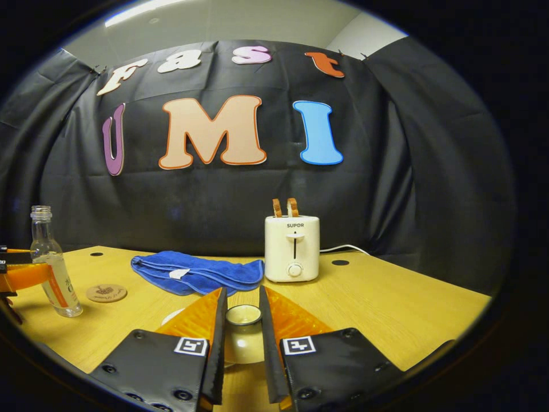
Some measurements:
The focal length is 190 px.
the blue cloth at pixel (199, 273) camera depth	0.36 metres
viewer distance to the white toaster at pixel (292, 248)	0.41 metres
camera distance the round coaster at pixel (106, 292) minus the cup at pixel (243, 335)	0.11 metres
range the round coaster at pixel (106, 292) to the blue cloth at pixel (199, 273)	0.22 metres
Distance (the white toaster at pixel (292, 248), the cup at pixel (243, 335))	0.33 metres
depth of the spot at pixel (230, 253)	0.63 metres
range to the spot at pixel (221, 281)	0.36 metres
